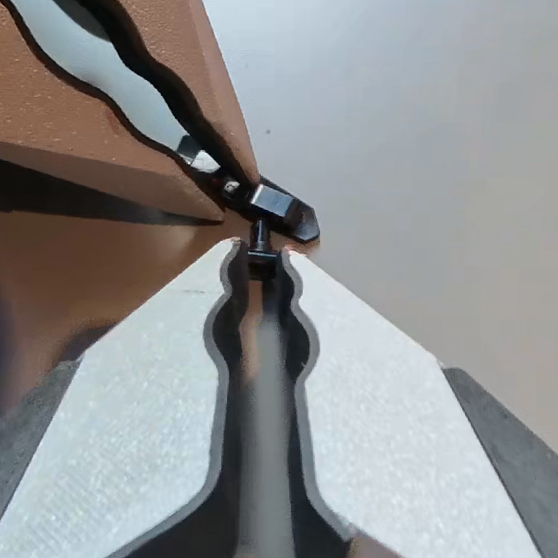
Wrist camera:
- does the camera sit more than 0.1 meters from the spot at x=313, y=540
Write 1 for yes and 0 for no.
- 0
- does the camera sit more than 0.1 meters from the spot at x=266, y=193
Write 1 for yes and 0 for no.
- 1
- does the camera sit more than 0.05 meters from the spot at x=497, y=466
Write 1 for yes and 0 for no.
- 1
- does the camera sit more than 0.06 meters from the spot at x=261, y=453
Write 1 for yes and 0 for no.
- 1
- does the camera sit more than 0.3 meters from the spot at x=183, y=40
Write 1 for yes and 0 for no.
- 0
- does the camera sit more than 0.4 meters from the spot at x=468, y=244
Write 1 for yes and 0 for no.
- 0
